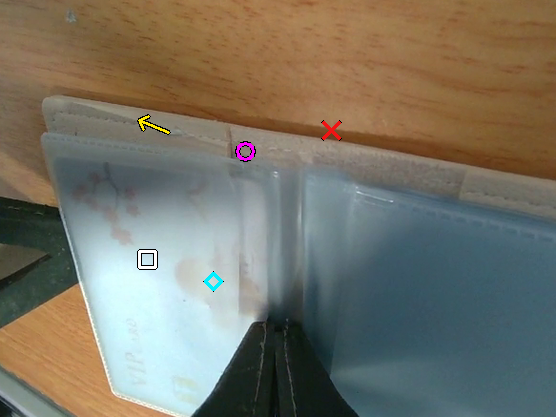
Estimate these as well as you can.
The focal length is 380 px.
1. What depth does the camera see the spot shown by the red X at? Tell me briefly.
Estimated at 6.8 cm.
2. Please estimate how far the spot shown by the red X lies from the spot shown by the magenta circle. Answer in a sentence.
I get 1.8 cm.
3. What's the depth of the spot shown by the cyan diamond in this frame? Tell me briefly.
Around 9.0 cm.
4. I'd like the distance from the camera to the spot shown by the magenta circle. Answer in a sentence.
The depth is 7.5 cm.
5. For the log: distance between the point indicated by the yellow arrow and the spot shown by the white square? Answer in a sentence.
I get 3.5 cm.
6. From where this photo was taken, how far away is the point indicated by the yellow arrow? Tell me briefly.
Close to 8.5 cm.
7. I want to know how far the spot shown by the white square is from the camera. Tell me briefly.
Around 9.6 cm.
